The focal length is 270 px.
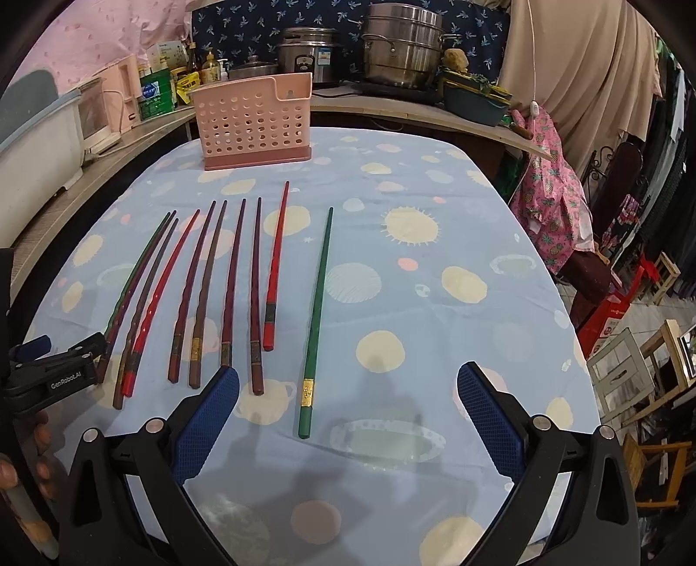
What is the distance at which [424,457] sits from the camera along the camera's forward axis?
0.15 metres

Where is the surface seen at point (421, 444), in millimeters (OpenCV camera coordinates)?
(47, 99, 153)

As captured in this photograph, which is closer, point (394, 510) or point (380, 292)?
point (394, 510)

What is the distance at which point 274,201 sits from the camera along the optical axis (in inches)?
12.38

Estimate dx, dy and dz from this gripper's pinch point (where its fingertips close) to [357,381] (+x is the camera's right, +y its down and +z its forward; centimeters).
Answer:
(0.4, 2.5, 5.2)

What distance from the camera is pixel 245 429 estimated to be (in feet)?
0.50

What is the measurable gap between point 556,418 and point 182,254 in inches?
15.50

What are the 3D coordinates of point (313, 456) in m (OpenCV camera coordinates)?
(-0.023, 0.102, 0.146)

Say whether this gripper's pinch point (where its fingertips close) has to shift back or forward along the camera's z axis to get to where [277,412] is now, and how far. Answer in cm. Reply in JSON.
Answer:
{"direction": "forward", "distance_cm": 3.4}

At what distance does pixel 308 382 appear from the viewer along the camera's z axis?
17.4cm

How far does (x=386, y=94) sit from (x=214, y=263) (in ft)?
2.70

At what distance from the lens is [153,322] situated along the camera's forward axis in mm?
197

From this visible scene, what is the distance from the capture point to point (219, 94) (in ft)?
0.94

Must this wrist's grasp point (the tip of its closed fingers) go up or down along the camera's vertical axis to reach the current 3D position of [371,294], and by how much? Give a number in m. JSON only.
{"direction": "up", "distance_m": 0.035}

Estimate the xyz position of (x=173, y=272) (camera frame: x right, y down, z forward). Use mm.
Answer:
(-181, -21, 234)

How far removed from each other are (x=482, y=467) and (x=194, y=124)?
38.48 inches

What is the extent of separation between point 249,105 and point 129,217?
249 mm

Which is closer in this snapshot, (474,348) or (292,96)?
(474,348)

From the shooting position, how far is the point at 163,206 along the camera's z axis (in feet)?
1.02

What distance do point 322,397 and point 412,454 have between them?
7.2 centimetres

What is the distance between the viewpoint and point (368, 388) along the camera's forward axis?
0.18m

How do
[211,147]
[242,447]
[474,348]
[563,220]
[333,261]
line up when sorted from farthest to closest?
[563,220]
[211,147]
[333,261]
[474,348]
[242,447]

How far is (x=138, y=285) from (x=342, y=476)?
0.860ft

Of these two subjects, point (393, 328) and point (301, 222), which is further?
point (301, 222)

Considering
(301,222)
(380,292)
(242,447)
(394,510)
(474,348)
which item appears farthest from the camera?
(301,222)

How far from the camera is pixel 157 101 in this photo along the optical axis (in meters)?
0.52

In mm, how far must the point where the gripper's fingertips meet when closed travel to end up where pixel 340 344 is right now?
70
